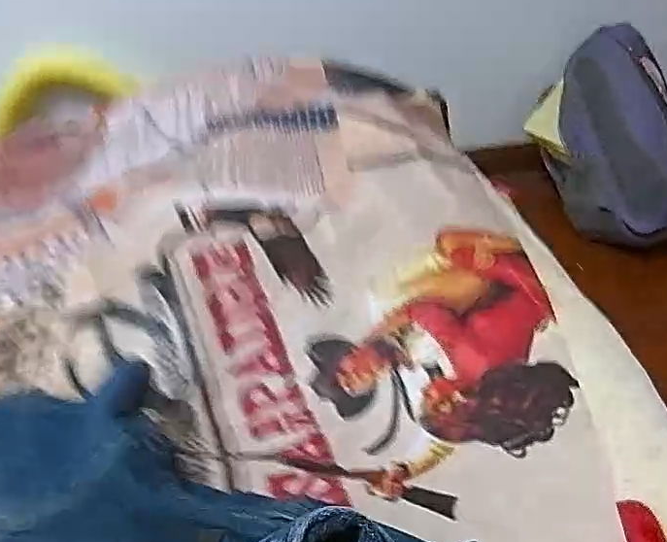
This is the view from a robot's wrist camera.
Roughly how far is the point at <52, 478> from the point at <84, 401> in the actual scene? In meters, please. Roughly 0.045 meters
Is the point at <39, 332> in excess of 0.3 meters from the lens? Yes
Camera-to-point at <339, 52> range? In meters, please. Roughly 1.252 meters
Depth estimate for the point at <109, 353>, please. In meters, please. Roughly 0.361 meters
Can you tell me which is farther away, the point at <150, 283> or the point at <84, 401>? The point at <150, 283>
